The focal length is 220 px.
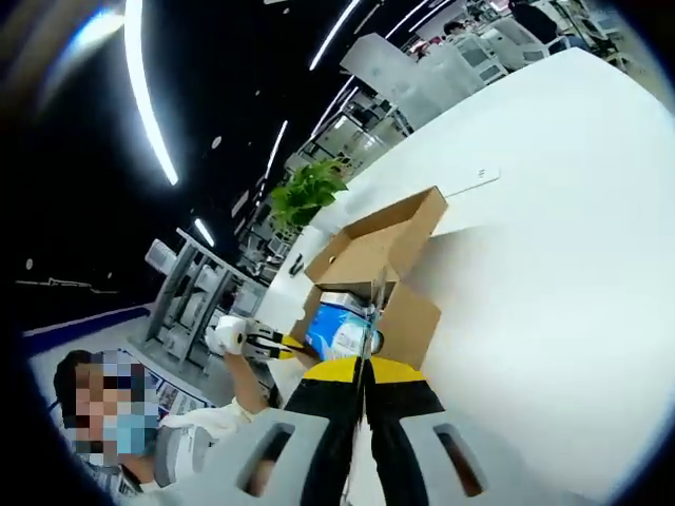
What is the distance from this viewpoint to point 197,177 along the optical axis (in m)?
2.715

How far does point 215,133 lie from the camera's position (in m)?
2.407

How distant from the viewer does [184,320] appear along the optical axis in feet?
8.823

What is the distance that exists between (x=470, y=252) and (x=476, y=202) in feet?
0.348

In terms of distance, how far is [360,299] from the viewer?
0.402 metres

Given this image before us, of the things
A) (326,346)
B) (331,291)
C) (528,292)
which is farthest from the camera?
(331,291)

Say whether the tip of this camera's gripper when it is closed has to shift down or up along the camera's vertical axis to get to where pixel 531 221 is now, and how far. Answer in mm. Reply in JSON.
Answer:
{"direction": "up", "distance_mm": 101}

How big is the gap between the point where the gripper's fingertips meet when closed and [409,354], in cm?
14.5

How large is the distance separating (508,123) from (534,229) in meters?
0.326

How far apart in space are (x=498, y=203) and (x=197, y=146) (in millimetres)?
3401

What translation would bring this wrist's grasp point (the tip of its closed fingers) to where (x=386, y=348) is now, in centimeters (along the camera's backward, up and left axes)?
(-10.3, -4.6, -2.3)

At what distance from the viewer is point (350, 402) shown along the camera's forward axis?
0.221ft

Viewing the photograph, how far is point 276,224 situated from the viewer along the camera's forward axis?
0.944 m

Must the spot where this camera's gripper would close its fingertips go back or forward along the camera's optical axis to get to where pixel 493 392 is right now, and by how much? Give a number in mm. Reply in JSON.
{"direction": "forward", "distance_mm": 30}

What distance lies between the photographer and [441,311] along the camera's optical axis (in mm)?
282

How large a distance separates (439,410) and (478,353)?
18.2 centimetres

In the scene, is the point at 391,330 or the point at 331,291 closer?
the point at 391,330

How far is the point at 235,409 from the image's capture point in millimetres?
415

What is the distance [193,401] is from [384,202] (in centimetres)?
232.7

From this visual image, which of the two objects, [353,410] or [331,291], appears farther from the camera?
[331,291]

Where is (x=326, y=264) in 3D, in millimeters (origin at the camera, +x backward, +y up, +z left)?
(-523, -17, 69)

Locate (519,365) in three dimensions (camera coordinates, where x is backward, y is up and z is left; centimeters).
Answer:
(-15.2, -10.5, -15.9)

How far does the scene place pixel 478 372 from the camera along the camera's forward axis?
0.186 m

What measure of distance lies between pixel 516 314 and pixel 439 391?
0.403 ft

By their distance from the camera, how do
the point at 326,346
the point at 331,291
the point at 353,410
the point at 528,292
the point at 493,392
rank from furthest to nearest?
the point at 331,291
the point at 326,346
the point at 528,292
the point at 493,392
the point at 353,410

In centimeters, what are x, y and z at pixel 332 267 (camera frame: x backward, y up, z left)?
(-49.8, -2.4, 5.1)

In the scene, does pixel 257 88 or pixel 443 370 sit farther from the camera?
pixel 257 88
